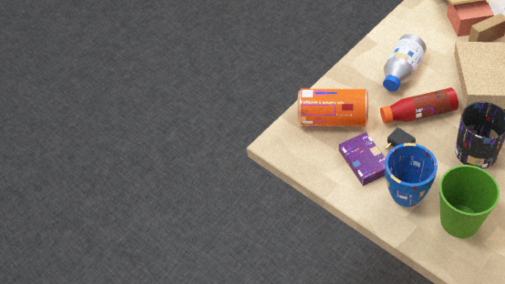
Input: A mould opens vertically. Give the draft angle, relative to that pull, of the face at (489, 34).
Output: ~0°
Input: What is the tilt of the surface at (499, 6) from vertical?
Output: ~90°
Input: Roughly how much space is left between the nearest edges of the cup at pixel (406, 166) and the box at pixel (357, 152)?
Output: ~1.6 centimeters
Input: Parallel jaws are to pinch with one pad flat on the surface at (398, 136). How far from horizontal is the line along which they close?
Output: ~89°
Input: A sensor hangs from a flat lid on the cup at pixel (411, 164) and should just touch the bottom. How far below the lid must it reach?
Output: ~8.3 centimeters
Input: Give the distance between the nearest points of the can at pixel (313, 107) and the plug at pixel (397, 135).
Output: ~4.2 centimeters
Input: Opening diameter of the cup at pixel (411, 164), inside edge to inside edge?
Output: ~7.0 centimeters
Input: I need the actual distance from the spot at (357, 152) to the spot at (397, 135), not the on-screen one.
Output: ~8.0 centimeters
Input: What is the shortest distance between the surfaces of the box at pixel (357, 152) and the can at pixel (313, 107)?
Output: ~1.3 centimeters
